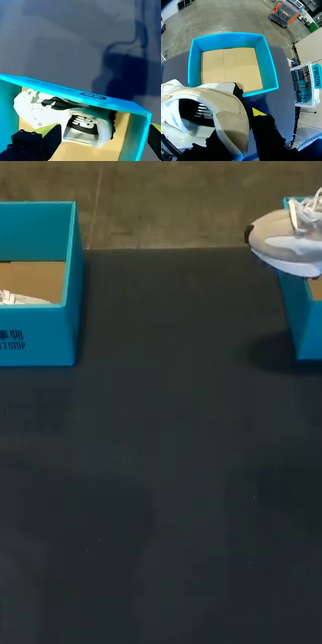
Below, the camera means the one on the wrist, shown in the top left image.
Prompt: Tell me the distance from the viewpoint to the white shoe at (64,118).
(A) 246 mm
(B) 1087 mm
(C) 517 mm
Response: (A)

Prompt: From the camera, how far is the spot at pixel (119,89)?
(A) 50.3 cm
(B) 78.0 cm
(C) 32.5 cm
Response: (C)

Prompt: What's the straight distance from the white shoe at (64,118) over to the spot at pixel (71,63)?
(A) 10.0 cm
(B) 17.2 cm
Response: (B)

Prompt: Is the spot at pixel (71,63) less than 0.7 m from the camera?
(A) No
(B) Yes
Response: (B)

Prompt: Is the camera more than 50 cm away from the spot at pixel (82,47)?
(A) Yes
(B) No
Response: (B)

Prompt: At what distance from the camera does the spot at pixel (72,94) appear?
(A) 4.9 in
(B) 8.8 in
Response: (B)

